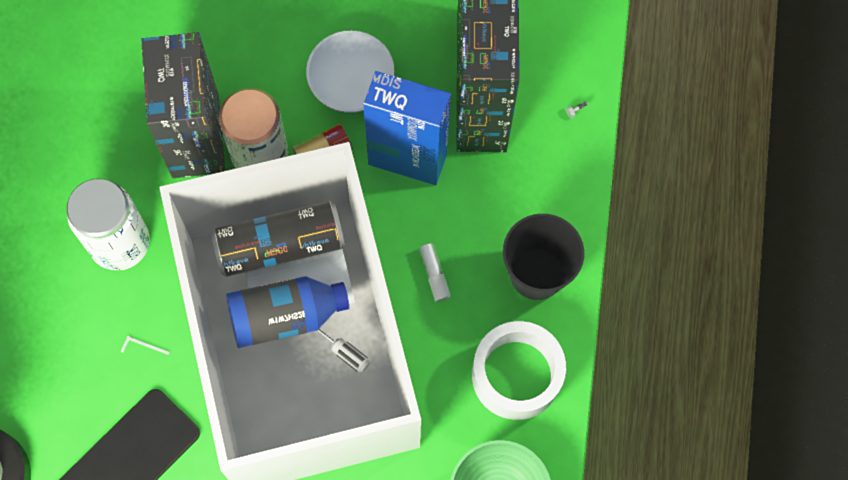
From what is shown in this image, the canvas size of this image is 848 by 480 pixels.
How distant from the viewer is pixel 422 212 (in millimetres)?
1690

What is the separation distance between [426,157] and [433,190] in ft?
0.278

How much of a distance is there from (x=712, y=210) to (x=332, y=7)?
88.4 centimetres

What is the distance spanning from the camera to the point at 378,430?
4.738 ft

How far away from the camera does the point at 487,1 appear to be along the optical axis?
153.5cm

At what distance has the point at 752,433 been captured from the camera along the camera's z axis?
2.269 metres

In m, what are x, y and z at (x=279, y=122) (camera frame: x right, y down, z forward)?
(-0.156, -0.127, 1.597)

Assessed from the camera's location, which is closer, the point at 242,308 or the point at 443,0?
the point at 242,308

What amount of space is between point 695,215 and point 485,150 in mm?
781

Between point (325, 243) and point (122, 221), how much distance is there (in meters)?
0.214

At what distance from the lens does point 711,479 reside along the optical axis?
7.433ft

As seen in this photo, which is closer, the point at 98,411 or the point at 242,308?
the point at 242,308

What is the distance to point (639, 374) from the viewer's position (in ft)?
7.588

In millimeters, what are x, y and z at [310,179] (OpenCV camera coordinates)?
(-122, -65, 1586)

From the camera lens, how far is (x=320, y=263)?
158.2 centimetres

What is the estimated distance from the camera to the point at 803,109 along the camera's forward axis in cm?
219.7

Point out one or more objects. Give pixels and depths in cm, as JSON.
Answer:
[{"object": "battery", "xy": [434, 273], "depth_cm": 164.9}, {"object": "box", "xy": [486, 73], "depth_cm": 151.2}]

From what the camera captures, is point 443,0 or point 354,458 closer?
point 354,458
